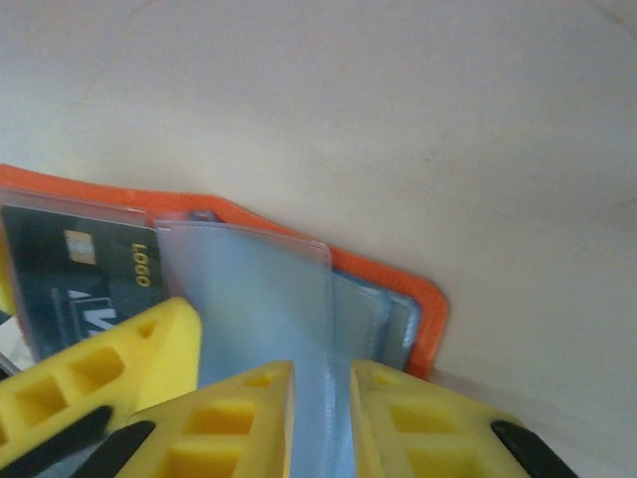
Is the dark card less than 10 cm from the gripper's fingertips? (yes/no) yes
